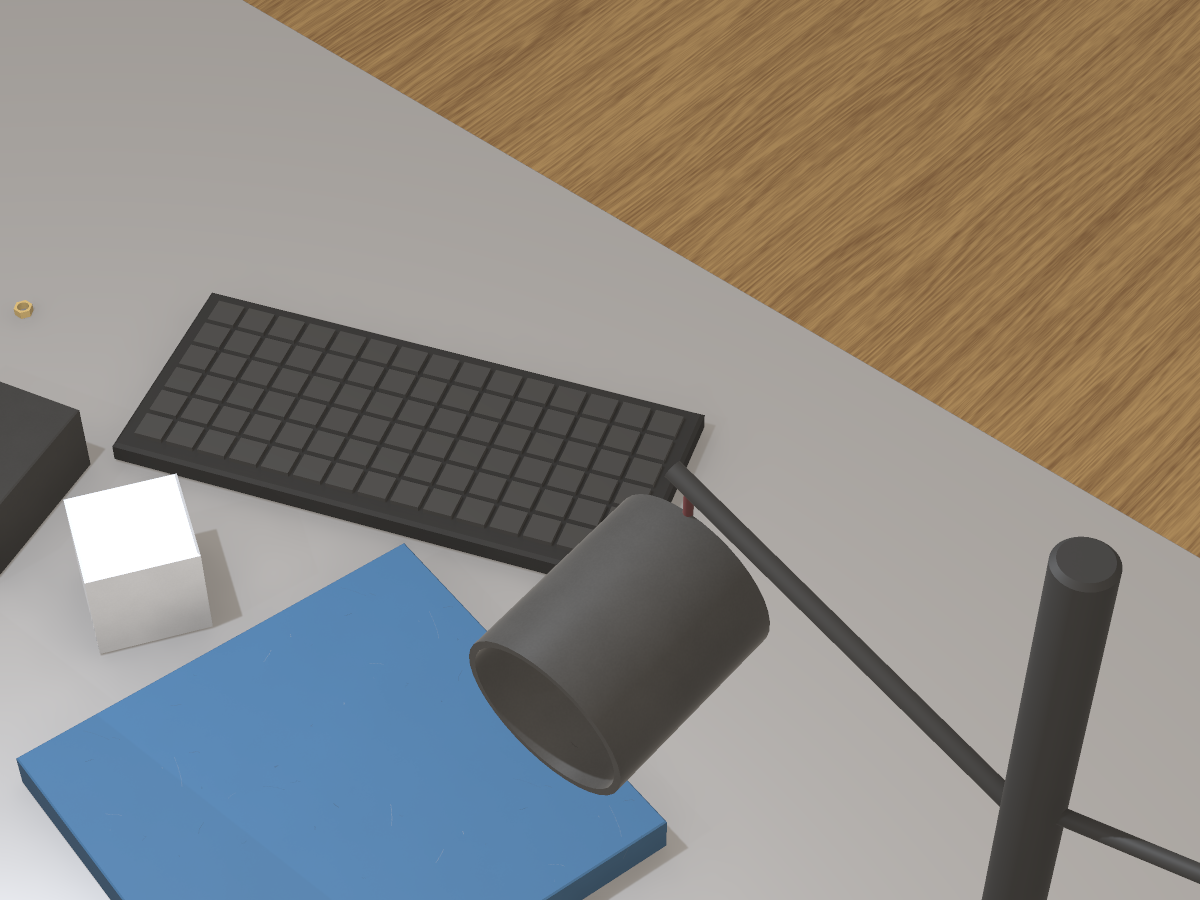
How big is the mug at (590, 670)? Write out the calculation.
Actual size ≈ 10.9 cm
Endpoints: (520, 741), (721, 540)
Size in pixels = sqrt((721 - 520)^2 + (741 - 540)^2) = 284 px
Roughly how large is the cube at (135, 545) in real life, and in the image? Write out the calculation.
Actual size ≈ 8.1 cm
Endpoints: (121, 486), (158, 639)
Size in pixels = sqrt((158 - 121)^2 + (639 - 486)^2) = 157 px
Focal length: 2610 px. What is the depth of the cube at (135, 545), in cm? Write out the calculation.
Depth = focal length * actual size / size in pixels = 2610 * 8.1 / 157 = 134.7 cm
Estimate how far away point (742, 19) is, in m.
3.168
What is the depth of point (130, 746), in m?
1.285
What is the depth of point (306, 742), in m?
1.286
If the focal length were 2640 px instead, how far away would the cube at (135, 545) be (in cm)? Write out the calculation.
Depth = focal length * actual size / size in pixels = 2640 * 8.1 / 157 = 136.2 cm
